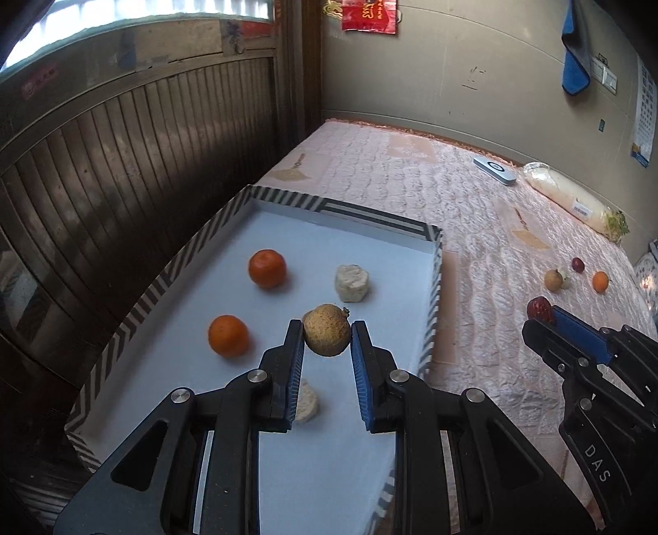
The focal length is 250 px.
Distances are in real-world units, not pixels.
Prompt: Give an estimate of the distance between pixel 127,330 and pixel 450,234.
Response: 352 mm.

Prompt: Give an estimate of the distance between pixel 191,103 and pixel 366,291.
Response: 381 mm.

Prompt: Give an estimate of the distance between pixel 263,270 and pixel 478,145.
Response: 809 mm.

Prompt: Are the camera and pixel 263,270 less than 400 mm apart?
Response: Yep.

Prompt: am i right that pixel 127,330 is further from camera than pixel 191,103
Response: Nope.

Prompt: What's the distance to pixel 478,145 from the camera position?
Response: 643 mm.

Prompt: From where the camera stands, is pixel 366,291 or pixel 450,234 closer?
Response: Pixel 366,291.

